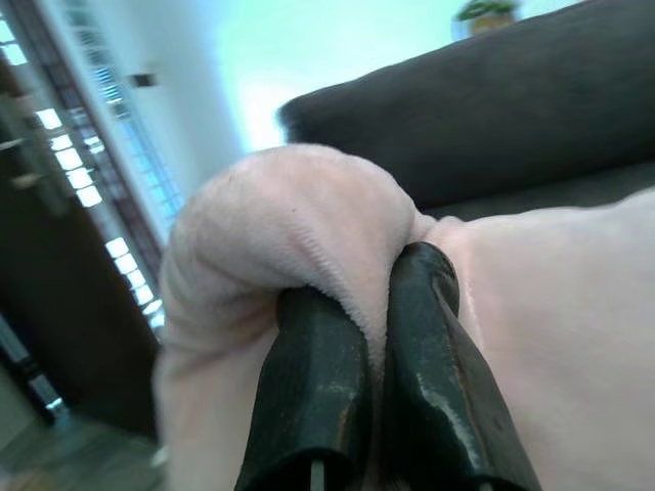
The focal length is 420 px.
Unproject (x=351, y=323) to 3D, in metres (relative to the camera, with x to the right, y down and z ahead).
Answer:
(0.003, 0.013, 0.064)

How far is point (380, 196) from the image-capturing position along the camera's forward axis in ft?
0.273

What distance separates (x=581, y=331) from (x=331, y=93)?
572mm

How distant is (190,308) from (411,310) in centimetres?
5.0

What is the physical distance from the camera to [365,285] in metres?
0.068

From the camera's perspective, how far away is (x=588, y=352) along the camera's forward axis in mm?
90

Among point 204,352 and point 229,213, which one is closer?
point 229,213

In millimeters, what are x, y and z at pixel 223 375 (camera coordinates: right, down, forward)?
(-28, 36, 110)

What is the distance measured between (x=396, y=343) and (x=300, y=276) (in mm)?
19

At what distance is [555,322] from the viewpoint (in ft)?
0.315

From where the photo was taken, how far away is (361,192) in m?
0.079

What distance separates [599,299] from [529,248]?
0.021 m

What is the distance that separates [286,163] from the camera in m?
0.077

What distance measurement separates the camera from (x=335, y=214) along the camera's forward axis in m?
0.073

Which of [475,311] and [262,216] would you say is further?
[475,311]

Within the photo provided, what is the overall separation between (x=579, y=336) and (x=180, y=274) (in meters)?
0.089

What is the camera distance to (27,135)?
0.931m

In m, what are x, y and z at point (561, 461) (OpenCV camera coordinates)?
(0.047, 0.045, 0.083)

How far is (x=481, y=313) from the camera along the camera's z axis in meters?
0.099

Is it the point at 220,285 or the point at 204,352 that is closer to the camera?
the point at 220,285

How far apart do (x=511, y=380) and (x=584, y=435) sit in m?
0.017
